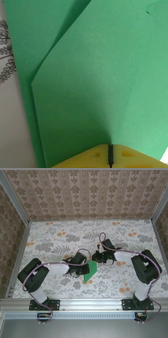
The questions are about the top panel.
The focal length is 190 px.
gripper-frame in-plane gripper move to the paper near (110,65):
Left 0 millimeters, then up 43 millimeters
fingertips to the paper near (110,65) along approach axis:
10 millimeters
